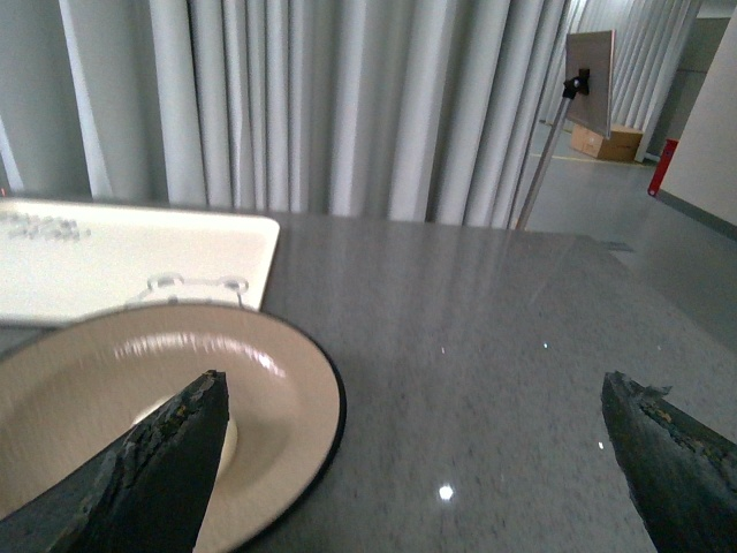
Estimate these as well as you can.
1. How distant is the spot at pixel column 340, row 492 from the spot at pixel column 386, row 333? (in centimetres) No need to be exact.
~19 cm.
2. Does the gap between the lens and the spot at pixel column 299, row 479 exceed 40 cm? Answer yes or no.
No.
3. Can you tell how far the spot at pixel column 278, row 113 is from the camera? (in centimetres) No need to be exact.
~63 cm.
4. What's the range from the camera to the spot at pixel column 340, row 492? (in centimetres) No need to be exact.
~28 cm.
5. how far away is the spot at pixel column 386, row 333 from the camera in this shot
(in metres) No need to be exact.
~0.45 m.
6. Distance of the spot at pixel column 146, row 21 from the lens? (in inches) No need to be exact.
~23 in.
